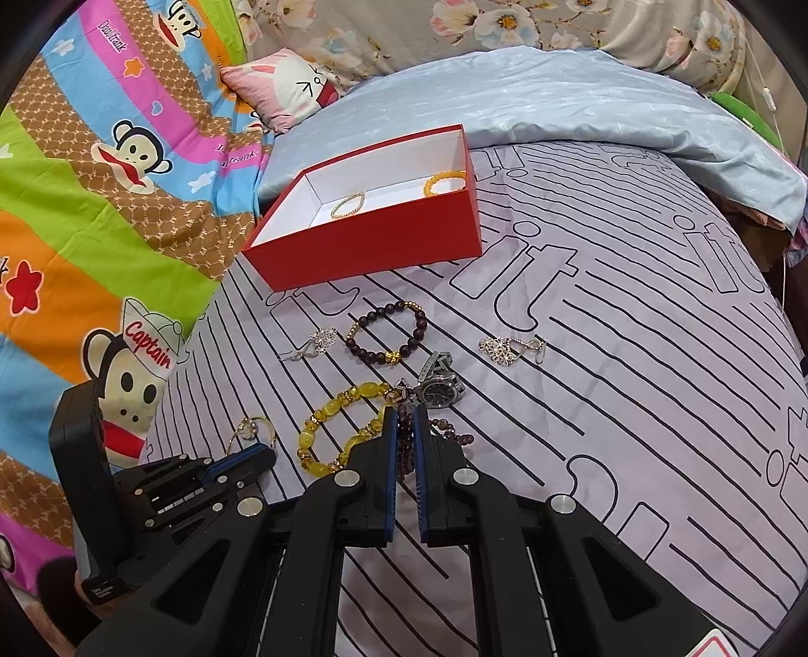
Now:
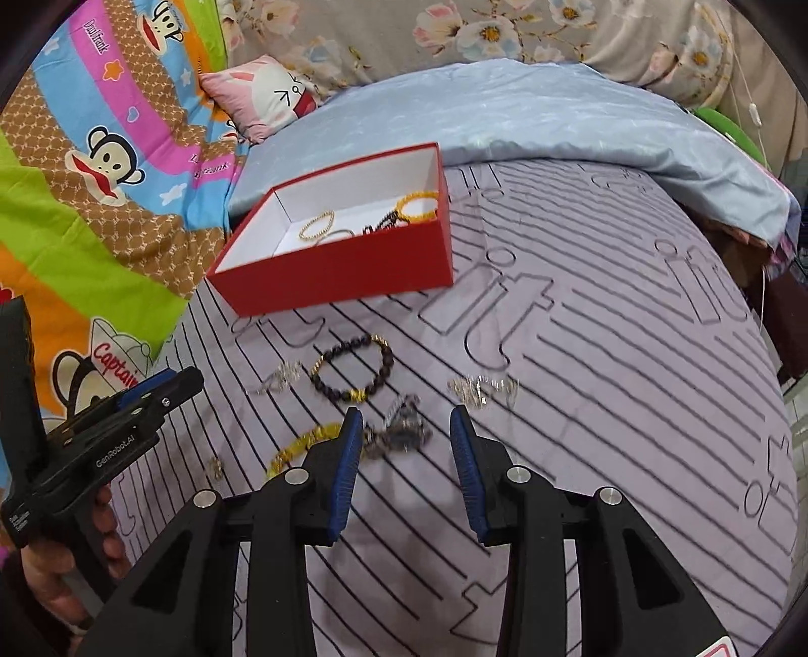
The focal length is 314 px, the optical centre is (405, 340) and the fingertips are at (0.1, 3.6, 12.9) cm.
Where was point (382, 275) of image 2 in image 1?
[413, 245]
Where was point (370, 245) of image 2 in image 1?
[402, 215]
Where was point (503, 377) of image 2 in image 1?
[532, 337]
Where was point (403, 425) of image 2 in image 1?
[436, 381]
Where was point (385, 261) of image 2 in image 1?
[416, 231]
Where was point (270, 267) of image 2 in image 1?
[305, 239]
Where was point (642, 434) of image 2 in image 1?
[664, 393]
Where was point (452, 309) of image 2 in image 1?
[482, 276]
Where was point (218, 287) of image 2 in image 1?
[253, 261]
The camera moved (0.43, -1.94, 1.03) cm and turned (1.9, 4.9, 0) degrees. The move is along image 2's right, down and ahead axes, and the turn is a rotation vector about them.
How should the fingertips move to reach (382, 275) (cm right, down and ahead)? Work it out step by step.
In image 1: (413, 245)
Lens distortion: too large to triangulate
Depth by eye ~ 24.5 cm
Right of the camera = (x - centre x) * depth / focal length = (382 - 405) * 24.5 / 314 = -1.8 cm
Down from the camera = (y - centre y) * depth / focal length = (275 - 340) * 24.5 / 314 = -5.1 cm
From the fingertips = (right, down, depth) - fingertips = (-1.8, -5.1, 24.5) - (0.1, 3.6, 12.9) = (-1.9, -8.7, 11.6) cm
Between the fingers? no
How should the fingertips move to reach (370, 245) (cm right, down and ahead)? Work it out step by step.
In image 1: (402, 215)
Lens distortion: too large to triangulate
Depth by eye ~ 22.0 cm
Right of the camera ~ -2.5 cm
Down from the camera ~ -6.9 cm
From the fingertips = (right, down, depth) - fingertips = (-2.5, -6.9, 22.0) - (0.1, 3.6, 12.9) = (-2.6, -10.5, 9.1) cm
Between the fingers? no
